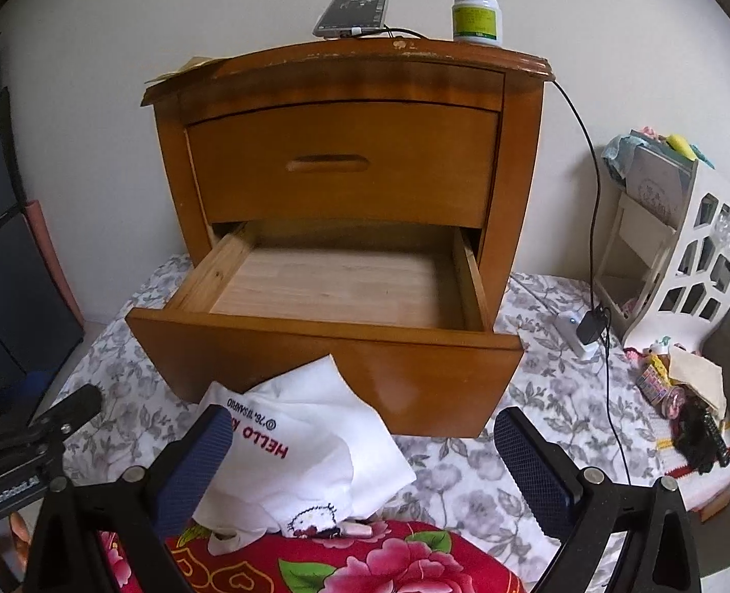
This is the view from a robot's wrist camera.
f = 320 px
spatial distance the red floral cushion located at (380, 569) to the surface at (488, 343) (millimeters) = 200
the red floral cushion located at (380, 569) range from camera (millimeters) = 177
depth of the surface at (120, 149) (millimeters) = 736
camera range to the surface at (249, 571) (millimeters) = 160
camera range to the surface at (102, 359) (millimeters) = 542
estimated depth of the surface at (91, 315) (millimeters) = 1279
